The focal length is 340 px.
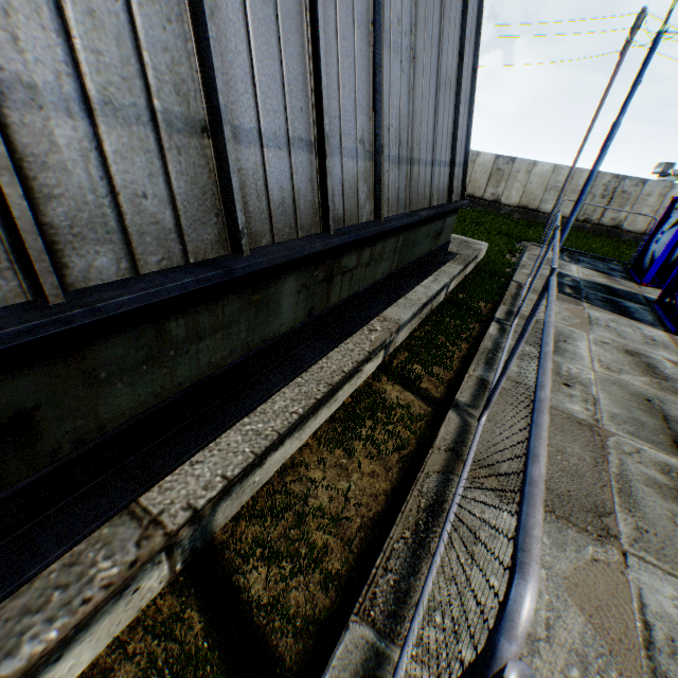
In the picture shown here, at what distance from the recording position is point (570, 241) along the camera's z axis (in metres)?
17.8

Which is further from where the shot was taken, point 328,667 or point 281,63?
point 281,63

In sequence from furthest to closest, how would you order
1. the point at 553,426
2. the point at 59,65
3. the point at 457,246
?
the point at 457,246 → the point at 553,426 → the point at 59,65

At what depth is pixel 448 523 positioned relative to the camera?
310 centimetres

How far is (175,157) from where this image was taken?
2.41 meters

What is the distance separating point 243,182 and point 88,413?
2.18 m

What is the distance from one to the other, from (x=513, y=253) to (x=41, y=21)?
15.1 meters

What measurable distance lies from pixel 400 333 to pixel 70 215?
4867 millimetres

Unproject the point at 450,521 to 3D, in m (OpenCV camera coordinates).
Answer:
(0.98, 1.60, 2.97)

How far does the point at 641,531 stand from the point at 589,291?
9.50 meters

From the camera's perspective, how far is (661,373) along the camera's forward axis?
6742 millimetres

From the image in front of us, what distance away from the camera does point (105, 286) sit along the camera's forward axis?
2117 mm

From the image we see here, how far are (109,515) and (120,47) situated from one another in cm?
302

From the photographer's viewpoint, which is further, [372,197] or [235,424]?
[372,197]

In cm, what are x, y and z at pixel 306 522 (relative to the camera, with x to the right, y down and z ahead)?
(-31, 174, 321)

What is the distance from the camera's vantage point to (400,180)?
5.88 m

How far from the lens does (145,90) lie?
7.13ft

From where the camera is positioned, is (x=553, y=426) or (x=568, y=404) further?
(x=568, y=404)

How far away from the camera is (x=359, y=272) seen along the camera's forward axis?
547 cm

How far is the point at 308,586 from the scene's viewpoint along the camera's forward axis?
2.83 m

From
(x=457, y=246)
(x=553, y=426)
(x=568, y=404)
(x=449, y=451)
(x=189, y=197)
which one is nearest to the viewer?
(x=189, y=197)

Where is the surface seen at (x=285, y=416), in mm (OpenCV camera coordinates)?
(-554, 807, 3512)

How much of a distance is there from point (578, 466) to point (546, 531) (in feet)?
4.19
